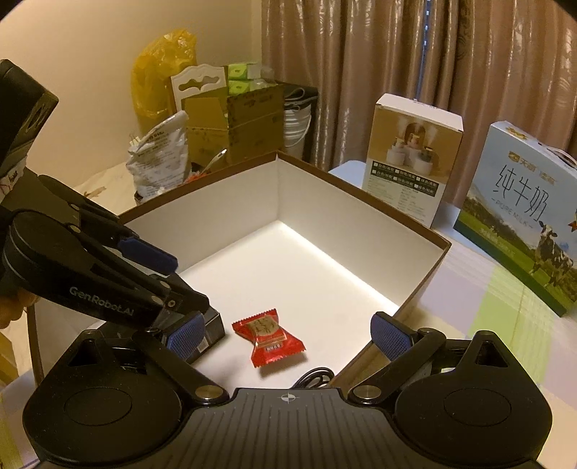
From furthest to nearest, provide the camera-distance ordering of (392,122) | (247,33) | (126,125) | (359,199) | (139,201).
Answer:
1. (247,33)
2. (126,125)
3. (139,201)
4. (392,122)
5. (359,199)

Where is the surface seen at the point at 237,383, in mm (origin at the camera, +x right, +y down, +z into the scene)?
(-49, 130, 235)

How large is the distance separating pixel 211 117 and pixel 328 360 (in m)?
0.941

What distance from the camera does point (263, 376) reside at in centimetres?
24.2

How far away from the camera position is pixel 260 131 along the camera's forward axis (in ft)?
3.552

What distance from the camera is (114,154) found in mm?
1207

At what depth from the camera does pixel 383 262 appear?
0.941 feet

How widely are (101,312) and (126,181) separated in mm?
1276

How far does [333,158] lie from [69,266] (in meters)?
1.578

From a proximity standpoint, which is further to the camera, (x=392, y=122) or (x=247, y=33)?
(x=247, y=33)

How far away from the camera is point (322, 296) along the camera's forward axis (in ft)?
1.031

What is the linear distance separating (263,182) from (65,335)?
0.314m

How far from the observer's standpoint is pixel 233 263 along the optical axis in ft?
1.145

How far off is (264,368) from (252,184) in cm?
22.2

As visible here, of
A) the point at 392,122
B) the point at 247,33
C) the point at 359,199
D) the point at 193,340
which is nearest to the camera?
the point at 193,340

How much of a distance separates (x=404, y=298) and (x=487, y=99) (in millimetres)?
1131

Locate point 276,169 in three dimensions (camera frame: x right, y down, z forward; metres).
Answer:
(-0.017, -0.106, 0.352)

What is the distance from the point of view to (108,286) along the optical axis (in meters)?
0.097

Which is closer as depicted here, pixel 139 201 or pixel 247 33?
pixel 139 201

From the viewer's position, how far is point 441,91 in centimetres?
89.8

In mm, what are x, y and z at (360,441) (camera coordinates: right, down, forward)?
(14, 37, 41)

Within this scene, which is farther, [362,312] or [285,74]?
[285,74]

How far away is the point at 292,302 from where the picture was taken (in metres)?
0.307
